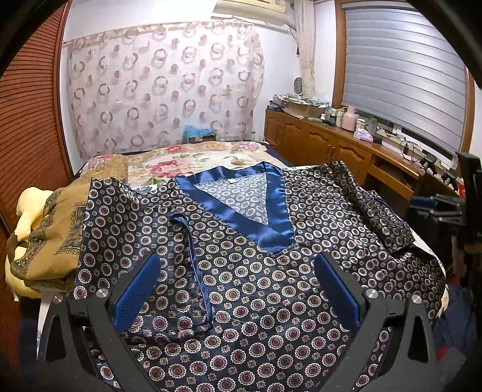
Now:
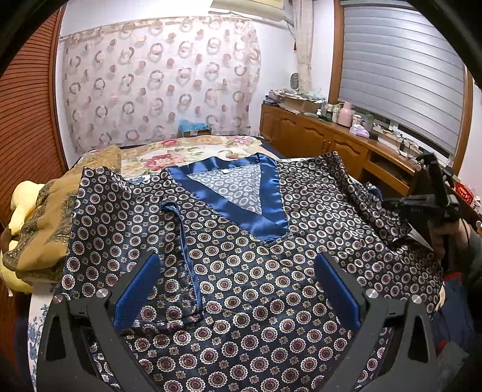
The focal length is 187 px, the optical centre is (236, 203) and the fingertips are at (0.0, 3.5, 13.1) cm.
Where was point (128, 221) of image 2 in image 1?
[137, 232]
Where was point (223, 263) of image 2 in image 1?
[231, 273]
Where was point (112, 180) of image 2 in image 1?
[120, 191]
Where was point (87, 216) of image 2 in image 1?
[97, 228]
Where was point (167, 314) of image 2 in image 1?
[178, 323]
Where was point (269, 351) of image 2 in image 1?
[275, 358]
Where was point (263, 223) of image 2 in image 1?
[270, 234]
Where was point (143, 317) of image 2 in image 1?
[155, 327]
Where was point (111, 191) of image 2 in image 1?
[120, 203]
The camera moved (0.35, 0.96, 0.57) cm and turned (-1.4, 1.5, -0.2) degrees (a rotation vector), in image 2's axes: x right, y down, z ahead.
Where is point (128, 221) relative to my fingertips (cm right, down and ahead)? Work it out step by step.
Same point in image 1: (137, 232)
Lens distortion: too large to triangulate
Depth ≈ 22.2 cm
Right of the camera ≈ -14.5 cm
Down from the camera ≈ 2.4 cm
From the fingertips = (right, down, depth) - fingertips = (-14.5, 2.4, 22.2) - (0.0, 3.5, 13.1) = (-14.5, -1.1, 9.1) cm
Would the fingertips close on that exact spot? no
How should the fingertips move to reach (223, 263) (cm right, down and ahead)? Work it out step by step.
Same point in image 1: (231, 273)
Lens distortion: small
With the camera's turn undone = (231, 273) rotated by (1.4, -1.5, 0.2) degrees = (226, 268)
Shift in y = 268 - 263 = 5 px, too small to triangulate
Depth ≈ 19.7 cm
Right of the camera ≈ -1.3 cm
Down from the camera ≈ 6.5 cm
From the fingertips = (right, down, depth) - fingertips = (-1.3, 6.5, 19.7) - (0.0, 3.5, 13.1) = (-1.3, 3.0, 6.6) cm
Would the fingertips close on that exact spot? no
